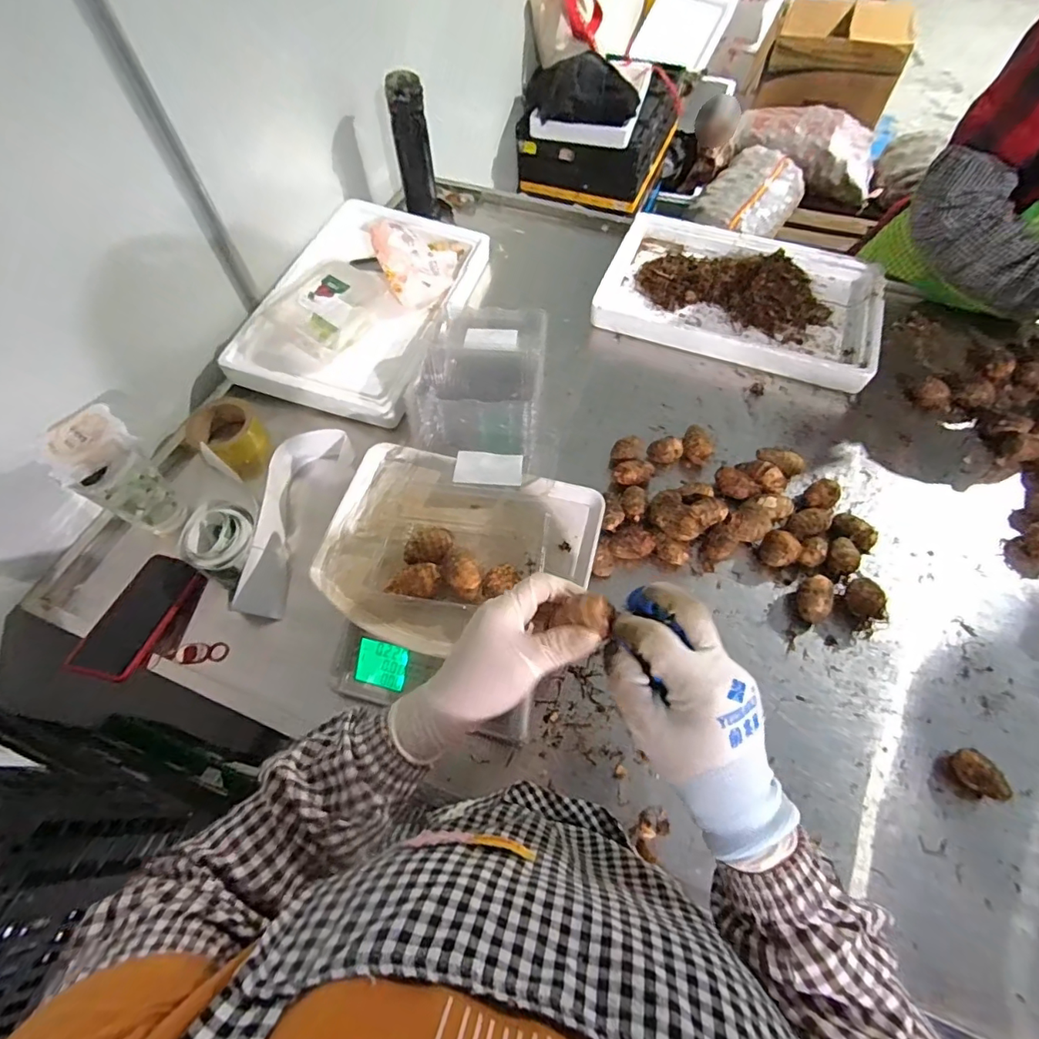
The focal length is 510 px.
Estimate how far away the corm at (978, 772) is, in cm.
55.3
